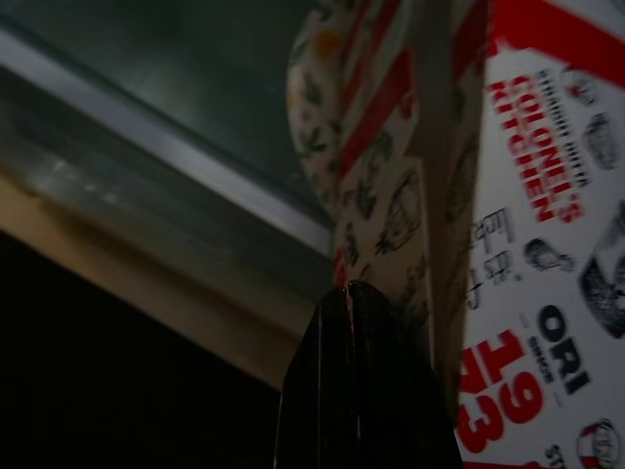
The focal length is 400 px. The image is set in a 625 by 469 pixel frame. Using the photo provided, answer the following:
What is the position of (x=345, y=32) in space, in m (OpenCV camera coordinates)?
(0.017, -0.106, 0.211)

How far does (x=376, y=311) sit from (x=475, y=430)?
0.113ft

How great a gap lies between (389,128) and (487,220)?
0.167 ft

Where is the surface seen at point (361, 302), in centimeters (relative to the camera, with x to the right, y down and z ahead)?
(1.1, 1.6, 9.0)

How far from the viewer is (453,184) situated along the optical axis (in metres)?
0.101

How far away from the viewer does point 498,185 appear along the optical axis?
0.102 metres

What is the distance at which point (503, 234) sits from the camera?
0.329 ft

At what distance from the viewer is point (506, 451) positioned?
0.090 meters

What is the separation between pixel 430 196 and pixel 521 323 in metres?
0.039

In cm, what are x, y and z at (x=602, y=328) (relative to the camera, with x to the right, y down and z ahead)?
(7.9, 2.7, 10.8)

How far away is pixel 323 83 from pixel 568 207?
0.434 ft

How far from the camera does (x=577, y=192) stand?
0.110m

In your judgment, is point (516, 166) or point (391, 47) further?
point (391, 47)

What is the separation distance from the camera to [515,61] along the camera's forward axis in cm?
10.9

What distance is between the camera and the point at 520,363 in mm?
96

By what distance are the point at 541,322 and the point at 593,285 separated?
0.021 metres

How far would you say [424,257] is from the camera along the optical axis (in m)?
0.101

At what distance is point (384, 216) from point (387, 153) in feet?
0.072

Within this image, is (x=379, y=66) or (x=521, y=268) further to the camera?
(x=379, y=66)

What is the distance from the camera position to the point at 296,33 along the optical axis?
0.214 meters

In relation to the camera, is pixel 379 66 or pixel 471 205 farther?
pixel 379 66
